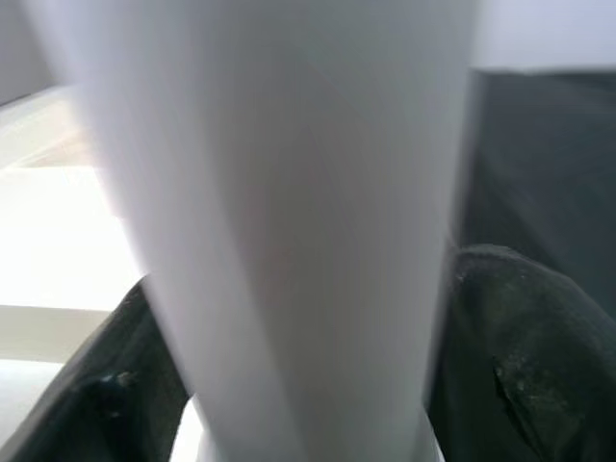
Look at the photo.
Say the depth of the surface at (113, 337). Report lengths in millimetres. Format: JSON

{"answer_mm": 62}

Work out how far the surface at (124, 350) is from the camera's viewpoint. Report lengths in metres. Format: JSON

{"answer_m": 0.061}

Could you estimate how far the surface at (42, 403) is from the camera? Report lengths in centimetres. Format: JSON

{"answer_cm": 5.8}

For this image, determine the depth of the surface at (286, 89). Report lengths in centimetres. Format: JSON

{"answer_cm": 4.5}

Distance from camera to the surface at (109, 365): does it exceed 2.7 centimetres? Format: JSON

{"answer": true}

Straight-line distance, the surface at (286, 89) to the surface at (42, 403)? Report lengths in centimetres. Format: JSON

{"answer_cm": 5.8}

